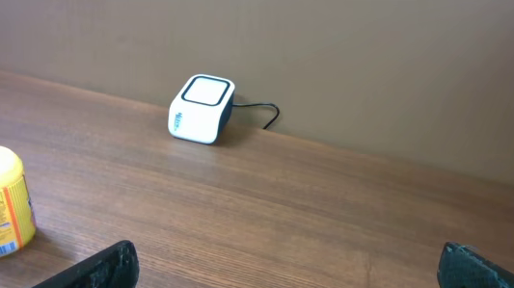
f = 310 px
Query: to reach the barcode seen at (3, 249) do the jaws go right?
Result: no
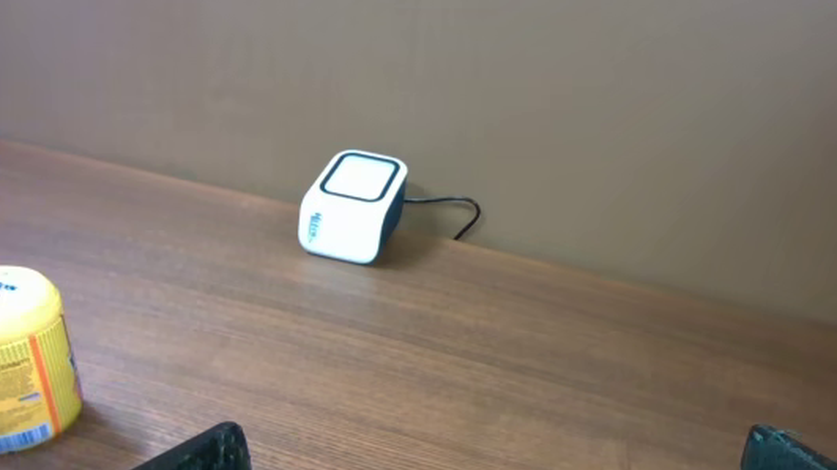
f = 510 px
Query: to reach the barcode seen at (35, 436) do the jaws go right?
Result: no
